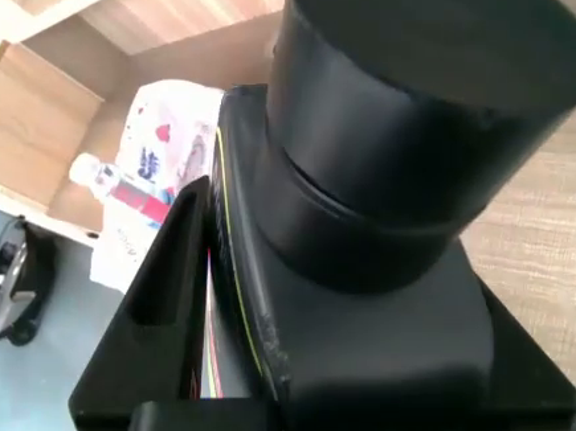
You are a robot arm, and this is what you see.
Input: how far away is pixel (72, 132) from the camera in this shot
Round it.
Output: around 103 centimeters
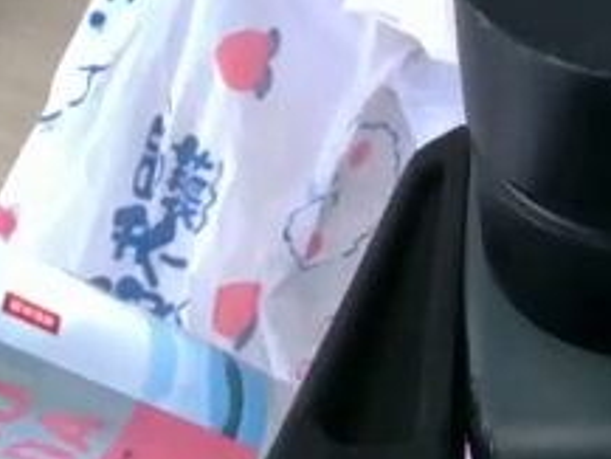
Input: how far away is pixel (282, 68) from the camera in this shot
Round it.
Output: around 40 centimeters
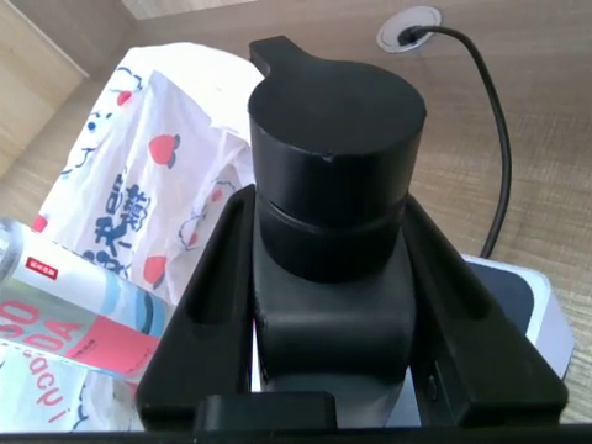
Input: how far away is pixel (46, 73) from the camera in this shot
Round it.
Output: around 64 centimeters
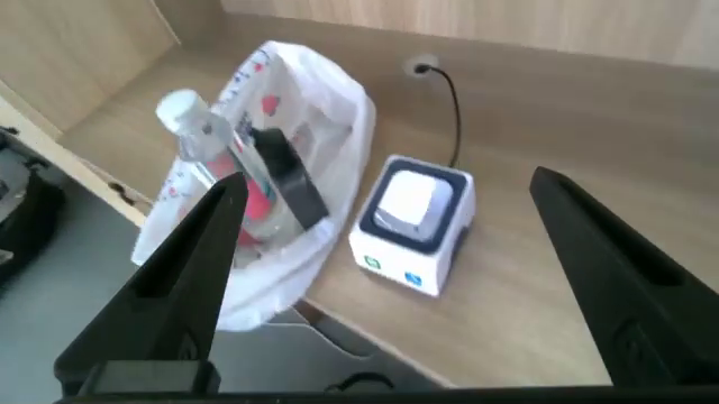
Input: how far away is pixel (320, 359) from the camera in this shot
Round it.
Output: around 103 centimeters
